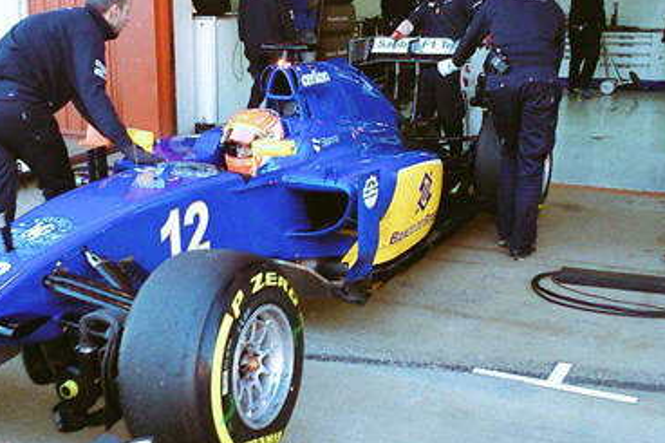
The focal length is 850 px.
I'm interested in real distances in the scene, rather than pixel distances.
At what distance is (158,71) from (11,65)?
5.42m

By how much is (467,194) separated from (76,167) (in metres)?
3.93

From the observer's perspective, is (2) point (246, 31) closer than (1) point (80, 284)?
No

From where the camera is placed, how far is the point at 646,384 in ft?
13.5

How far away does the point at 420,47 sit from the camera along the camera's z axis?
696 cm

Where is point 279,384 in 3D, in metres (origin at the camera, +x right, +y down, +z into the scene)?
(-0.20, 0.61, 3.16)

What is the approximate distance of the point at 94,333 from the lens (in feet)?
9.61

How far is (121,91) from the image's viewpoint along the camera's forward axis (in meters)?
10.3

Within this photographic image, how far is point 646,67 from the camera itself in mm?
17492

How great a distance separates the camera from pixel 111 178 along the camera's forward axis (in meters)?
4.21

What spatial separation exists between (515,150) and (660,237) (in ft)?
4.98

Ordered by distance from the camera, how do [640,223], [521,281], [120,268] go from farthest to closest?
[640,223] → [521,281] → [120,268]

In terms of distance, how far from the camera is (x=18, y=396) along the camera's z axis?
3.81m

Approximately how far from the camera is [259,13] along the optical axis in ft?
33.6

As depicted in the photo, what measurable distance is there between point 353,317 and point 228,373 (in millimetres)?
2190

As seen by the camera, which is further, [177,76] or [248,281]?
[177,76]

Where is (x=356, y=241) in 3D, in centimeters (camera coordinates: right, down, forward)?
(13, 11, 460)

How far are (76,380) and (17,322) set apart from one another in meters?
0.42

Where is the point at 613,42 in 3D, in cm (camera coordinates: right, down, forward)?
(569, -362, 1761)

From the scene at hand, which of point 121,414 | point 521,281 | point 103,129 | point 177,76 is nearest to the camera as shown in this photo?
point 121,414

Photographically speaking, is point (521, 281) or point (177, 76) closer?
point (521, 281)

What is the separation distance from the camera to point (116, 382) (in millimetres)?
2799

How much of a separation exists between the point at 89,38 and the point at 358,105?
5.83 feet
